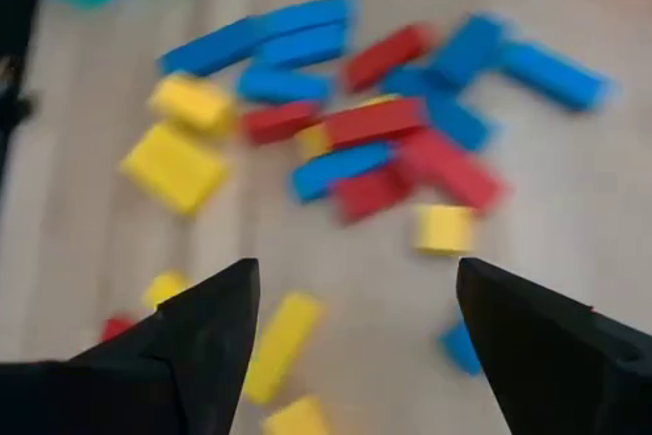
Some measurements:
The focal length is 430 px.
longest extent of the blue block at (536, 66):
7.8 centimetres
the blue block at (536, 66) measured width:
3.0 centimetres
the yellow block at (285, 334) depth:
29.1 centimetres
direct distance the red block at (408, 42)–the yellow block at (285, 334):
24.0 centimetres
